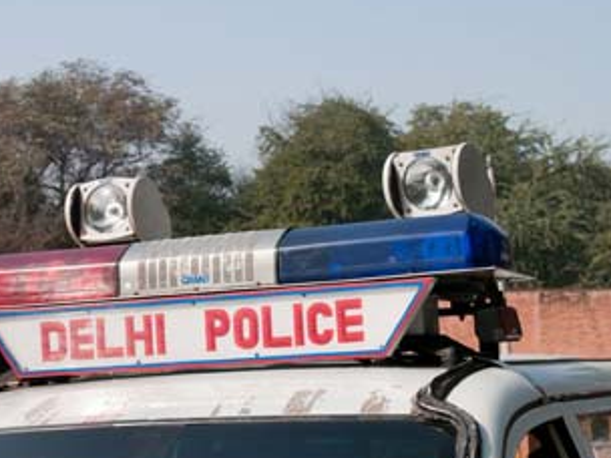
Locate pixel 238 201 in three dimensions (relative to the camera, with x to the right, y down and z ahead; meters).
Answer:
(-1.82, -0.73, 40.47)

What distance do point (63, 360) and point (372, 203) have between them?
33.4 metres

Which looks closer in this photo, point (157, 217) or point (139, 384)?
point (139, 384)

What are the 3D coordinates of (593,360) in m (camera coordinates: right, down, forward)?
(0.74, 0.34, 3.85)

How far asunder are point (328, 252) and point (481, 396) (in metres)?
0.57

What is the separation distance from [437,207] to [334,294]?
0.68m

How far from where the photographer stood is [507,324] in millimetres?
3346

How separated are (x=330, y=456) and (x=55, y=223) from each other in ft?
110

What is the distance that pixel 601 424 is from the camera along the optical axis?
135 inches

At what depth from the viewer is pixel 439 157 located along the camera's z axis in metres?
3.68

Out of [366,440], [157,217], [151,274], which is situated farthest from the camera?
[157,217]

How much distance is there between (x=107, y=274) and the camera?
339 centimetres

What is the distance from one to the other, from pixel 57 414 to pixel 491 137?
40288 millimetres

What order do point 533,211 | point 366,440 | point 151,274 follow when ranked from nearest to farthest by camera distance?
point 366,440 < point 151,274 < point 533,211

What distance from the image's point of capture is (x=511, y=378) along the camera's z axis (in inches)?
114

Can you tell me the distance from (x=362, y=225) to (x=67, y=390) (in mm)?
709

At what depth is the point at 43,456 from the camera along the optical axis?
2998 millimetres

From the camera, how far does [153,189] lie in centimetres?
415

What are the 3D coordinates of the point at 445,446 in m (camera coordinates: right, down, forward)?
(0.24, 0.38, 2.62)

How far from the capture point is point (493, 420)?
2648 mm

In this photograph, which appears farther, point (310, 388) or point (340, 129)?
point (340, 129)

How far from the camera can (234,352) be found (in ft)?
10.5
